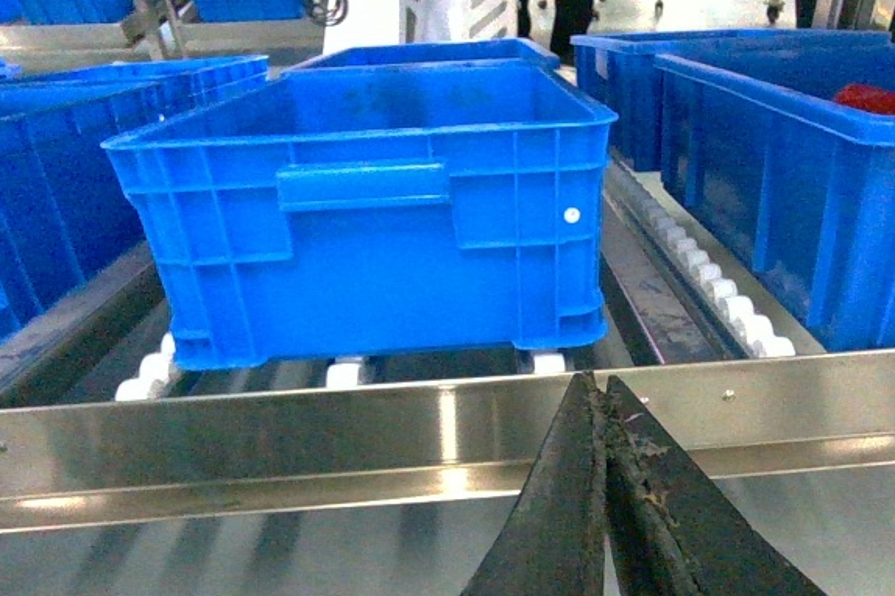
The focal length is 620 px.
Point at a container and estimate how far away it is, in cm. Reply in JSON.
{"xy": [70, 222], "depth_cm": 59.4}
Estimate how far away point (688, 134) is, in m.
0.697
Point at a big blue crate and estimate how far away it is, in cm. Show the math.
Location: (351, 211)
Endpoints: (145, 226), (598, 198)
Span in the image = √((598 − 145)² + (226 − 198)²) = 454 px
Real span ≈ 29.1 cm
Depth = focal length × real span ÷ span in the image = 620 × 29.1 ÷ 454 = 39.7 cm
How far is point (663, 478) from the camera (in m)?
0.074
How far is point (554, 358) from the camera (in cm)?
44.2
